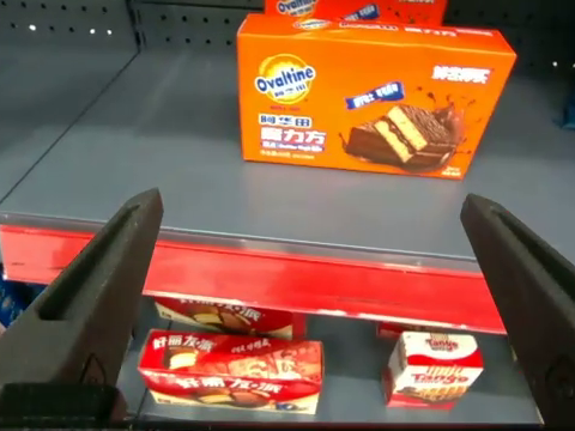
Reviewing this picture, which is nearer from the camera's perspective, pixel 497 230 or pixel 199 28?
pixel 497 230

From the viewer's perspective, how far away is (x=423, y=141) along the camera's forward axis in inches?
11.64

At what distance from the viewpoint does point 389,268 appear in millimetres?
254

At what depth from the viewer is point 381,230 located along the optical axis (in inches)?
10.71

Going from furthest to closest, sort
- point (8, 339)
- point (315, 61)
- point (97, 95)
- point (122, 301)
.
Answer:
1. point (97, 95)
2. point (315, 61)
3. point (122, 301)
4. point (8, 339)

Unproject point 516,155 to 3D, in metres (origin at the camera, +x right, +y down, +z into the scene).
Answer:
(0.201, -0.053, 0.343)

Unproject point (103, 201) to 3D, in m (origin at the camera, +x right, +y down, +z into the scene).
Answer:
(-0.135, -0.010, 0.287)

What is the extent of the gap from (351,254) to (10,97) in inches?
14.96

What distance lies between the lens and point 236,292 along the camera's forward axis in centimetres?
27.1

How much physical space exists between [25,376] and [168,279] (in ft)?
0.69

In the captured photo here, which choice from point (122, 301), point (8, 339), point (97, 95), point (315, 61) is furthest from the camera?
point (97, 95)

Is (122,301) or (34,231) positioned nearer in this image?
(122,301)

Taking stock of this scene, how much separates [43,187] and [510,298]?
316 millimetres

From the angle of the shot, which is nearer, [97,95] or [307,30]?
[307,30]

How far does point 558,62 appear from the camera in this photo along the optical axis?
46.7 cm

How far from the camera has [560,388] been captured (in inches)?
3.17

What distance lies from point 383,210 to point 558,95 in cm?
29.4

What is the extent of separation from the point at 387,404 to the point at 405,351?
12.5 centimetres

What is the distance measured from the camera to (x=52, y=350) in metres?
0.07

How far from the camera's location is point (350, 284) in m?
0.26

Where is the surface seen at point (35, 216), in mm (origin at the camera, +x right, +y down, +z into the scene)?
(-177, 0, 275)

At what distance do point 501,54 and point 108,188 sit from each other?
0.29 meters

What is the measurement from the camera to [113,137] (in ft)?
1.15
